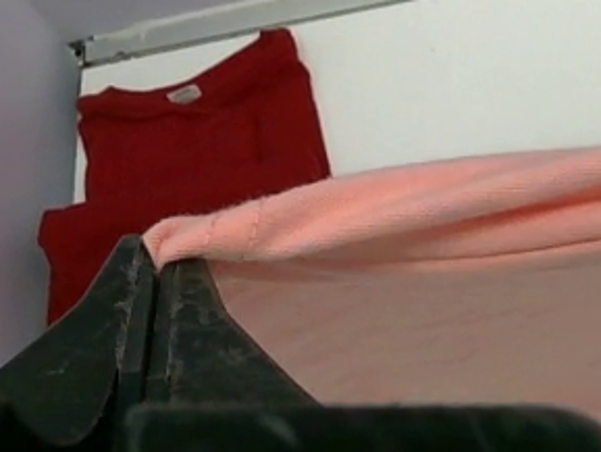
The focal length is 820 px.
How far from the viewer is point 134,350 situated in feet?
0.303

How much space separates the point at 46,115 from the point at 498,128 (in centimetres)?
36.5

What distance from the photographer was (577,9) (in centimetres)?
61.5

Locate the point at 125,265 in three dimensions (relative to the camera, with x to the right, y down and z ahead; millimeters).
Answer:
(-28, 6, 126)

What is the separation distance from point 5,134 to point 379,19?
1.009 ft

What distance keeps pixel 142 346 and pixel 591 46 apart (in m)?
0.571

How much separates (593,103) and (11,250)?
1.399 feet

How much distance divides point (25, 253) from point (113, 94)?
0.489 feet

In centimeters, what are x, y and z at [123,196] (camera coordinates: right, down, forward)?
(-13.0, -2.1, 58.8)

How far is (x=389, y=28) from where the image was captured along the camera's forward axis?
25.45 inches

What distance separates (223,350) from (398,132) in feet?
1.733

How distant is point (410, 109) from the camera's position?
613 millimetres

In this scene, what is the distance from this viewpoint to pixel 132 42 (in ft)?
2.330

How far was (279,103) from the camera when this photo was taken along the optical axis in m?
0.630

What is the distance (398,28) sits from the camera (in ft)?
2.113

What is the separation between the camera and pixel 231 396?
0.261ft

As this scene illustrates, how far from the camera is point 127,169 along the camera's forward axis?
2.052ft

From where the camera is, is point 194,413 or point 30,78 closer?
point 194,413

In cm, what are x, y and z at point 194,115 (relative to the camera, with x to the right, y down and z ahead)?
(-8.4, -8.7, 63.4)
